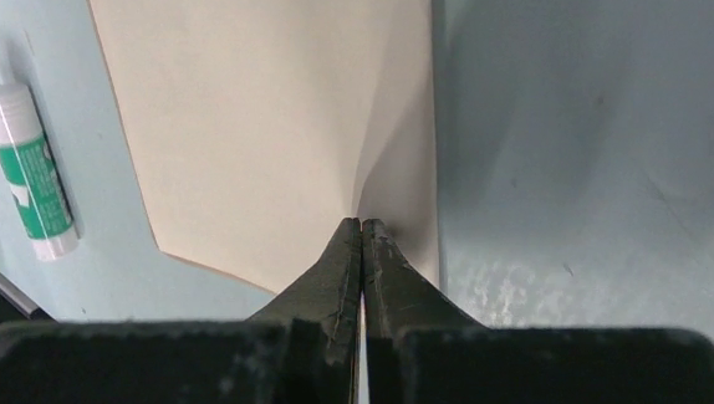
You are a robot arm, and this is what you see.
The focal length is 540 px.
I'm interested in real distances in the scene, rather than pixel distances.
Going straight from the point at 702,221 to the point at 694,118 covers 2.1 centimetres.
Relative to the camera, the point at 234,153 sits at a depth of 17.1 centimetres.
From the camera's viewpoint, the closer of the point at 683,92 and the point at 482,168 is the point at 683,92.
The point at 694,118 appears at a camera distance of 9.5 centimetres.
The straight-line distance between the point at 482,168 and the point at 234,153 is 8.3 centimetres.
